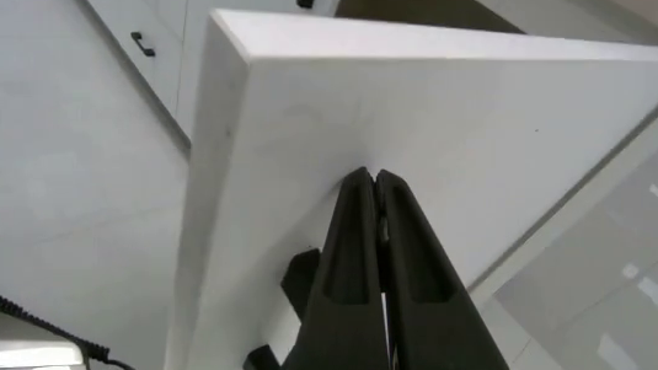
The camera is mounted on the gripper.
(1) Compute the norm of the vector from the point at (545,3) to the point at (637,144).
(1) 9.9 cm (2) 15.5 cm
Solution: 2
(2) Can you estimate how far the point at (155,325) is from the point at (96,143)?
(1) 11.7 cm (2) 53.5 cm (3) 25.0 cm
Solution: 2
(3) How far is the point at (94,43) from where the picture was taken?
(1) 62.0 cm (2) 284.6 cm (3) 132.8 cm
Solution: 3
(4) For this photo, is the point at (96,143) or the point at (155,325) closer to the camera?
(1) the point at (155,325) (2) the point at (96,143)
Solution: 1
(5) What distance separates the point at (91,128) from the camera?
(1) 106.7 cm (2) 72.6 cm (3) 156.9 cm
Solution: 1
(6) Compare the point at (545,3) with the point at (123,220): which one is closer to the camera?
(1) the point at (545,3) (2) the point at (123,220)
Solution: 1
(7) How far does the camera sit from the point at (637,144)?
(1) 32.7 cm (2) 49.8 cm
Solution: 1
